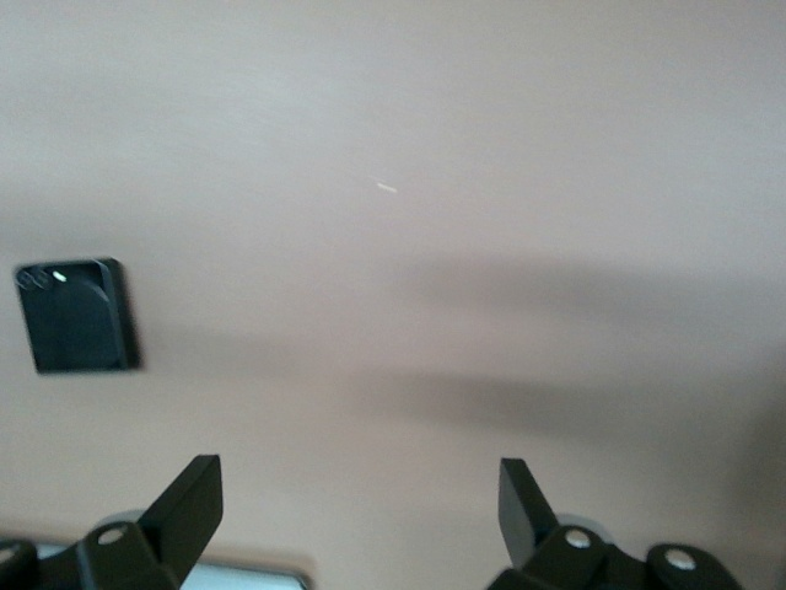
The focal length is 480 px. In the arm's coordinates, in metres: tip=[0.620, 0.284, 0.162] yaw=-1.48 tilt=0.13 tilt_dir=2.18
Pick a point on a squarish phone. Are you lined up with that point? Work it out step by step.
Squarish phone: at (80, 318)
Where the gripper would land: (406, 339)
Offset right in the picture ≈ -0.234 m
Offset up in the picture ≈ 0.014 m
Picture right, in the arm's axes = (cos(yaw), sin(yaw)) = (cos(-1.48), sin(-1.48)) = (0.091, -0.996)
Picture up, in the arm's axes = (-sin(yaw), cos(yaw)) = (0.996, 0.091)
Move = offset right × picture right + offset up × picture up = -0.234 × (0.091, -0.996) + 0.014 × (0.996, 0.091) = (-0.007, 0.234) m
Target = tip + move = (0.620, 0.284) + (-0.007, 0.234) = (0.613, 0.518) m
Distance to move = √((-0.007)² + 0.234²) = 0.234 m
Lined up (within 0.02 m)? 0.234 ≥ 0.02, so no
